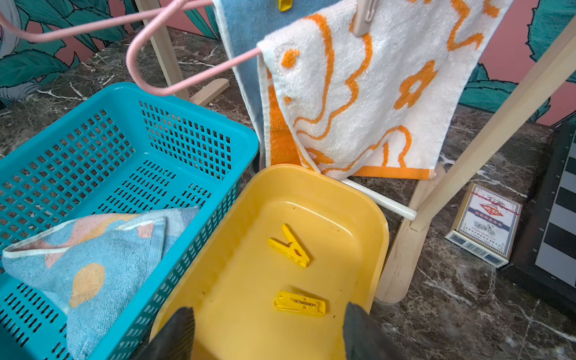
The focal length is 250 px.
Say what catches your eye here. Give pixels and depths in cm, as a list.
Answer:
- card box [484,226]: 32.7 cm
- yellow tray [248,274]: 29.5 cm
- spotted towel [107,255]: 24.9 cm
- teal basket [183,109]: 30.7 cm

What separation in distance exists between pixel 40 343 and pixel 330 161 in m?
0.37

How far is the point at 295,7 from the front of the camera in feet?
0.64

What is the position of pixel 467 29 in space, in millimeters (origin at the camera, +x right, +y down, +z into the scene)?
(158, -125, 234)

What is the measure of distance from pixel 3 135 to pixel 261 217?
21.15 inches

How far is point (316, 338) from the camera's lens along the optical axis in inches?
10.30

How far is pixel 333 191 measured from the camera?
1.013ft

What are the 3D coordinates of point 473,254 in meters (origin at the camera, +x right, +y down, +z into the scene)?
(0.224, 0.085, 0.326)

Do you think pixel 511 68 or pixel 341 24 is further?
pixel 511 68

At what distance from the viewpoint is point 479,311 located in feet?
0.95

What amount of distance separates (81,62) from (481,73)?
0.92m

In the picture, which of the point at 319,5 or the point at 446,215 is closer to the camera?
the point at 319,5

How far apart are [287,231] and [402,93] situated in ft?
0.64

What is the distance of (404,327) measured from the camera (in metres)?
0.28

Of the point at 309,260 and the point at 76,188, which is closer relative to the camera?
the point at 309,260

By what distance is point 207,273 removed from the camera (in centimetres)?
25.9

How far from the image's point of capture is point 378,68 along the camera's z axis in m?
0.21

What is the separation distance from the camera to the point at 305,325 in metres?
0.27
